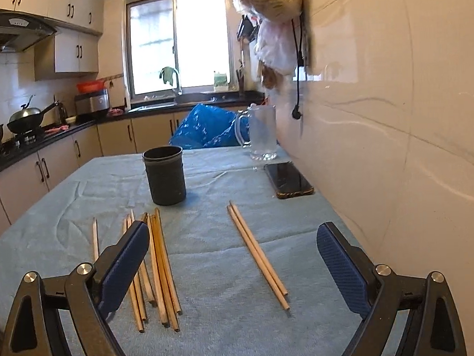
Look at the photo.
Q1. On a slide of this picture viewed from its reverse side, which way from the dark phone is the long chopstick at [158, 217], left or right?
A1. Right

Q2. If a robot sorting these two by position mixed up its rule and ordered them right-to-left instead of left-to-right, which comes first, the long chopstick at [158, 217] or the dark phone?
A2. The dark phone

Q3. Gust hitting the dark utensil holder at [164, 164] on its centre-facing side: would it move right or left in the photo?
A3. Left

